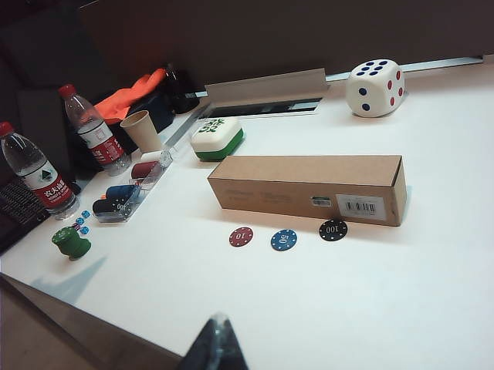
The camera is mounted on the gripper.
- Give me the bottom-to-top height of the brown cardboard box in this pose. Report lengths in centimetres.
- 6.7 centimetres
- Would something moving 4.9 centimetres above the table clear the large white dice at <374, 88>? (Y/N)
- N
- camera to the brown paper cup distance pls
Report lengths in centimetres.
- 85.0 centimetres
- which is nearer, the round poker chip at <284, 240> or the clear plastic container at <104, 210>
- the round poker chip
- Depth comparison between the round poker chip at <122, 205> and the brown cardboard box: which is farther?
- the round poker chip
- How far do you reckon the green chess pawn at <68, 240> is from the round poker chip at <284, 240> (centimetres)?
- 39.2 centimetres
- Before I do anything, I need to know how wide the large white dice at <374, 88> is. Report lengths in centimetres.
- 10.7 centimetres
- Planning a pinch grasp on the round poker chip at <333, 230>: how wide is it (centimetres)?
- 3.8 centimetres
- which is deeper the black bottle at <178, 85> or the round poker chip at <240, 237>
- the black bottle
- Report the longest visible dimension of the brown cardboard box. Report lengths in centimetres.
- 29.2 centimetres
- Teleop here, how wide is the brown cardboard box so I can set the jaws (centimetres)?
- 8.7 centimetres
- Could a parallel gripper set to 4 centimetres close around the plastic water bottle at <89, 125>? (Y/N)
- N
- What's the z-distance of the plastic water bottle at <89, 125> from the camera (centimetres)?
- 80.1 centimetres
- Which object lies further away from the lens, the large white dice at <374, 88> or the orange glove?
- the orange glove
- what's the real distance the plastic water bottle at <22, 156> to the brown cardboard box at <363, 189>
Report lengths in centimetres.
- 65.9 centimetres
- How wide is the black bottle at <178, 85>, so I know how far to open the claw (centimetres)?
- 8.5 centimetres
